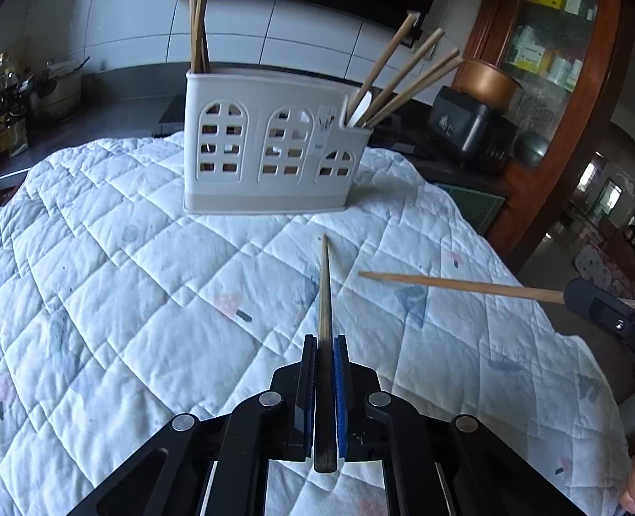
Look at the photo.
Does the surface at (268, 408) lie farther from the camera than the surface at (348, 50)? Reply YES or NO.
NO
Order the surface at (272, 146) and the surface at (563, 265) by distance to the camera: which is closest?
the surface at (272, 146)
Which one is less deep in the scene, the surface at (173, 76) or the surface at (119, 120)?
the surface at (119, 120)
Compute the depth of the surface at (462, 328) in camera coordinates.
239 millimetres
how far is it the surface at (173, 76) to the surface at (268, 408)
1012 millimetres
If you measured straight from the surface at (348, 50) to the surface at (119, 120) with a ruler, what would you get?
805 millimetres
